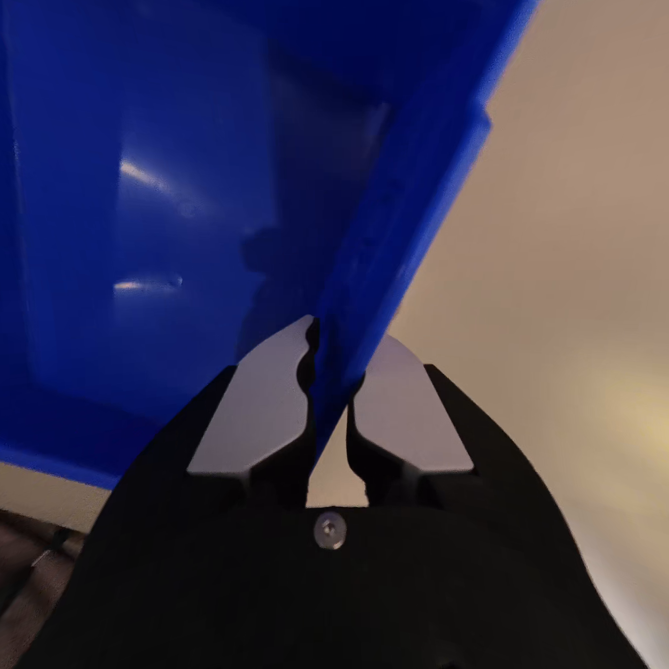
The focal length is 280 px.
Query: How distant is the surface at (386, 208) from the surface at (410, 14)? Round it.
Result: Approximately 6 centimetres
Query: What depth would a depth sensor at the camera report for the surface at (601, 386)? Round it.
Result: Approximately 21 centimetres
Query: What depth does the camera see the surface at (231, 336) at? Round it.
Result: Approximately 20 centimetres
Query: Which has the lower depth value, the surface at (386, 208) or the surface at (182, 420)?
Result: The surface at (182, 420)
